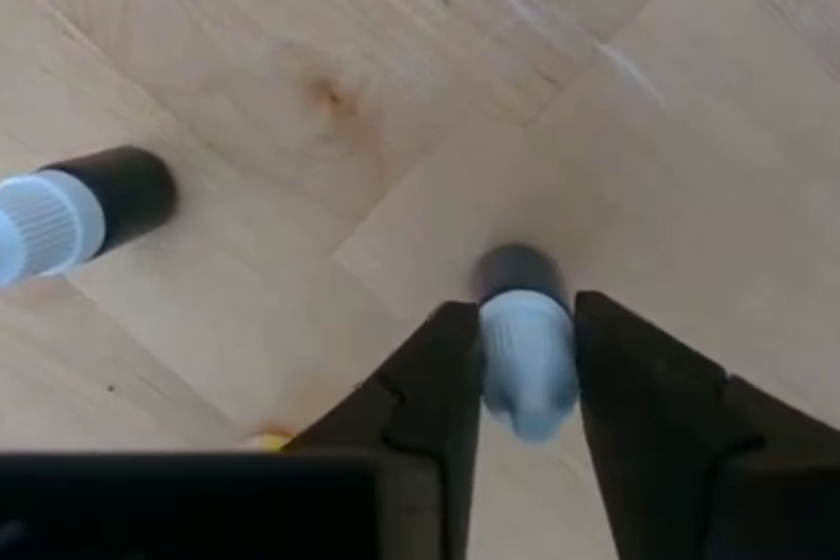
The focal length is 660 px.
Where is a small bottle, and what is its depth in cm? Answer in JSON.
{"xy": [66, 211], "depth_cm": 10.8}
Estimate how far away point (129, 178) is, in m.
0.13
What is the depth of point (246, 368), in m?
0.15
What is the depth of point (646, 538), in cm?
7.5
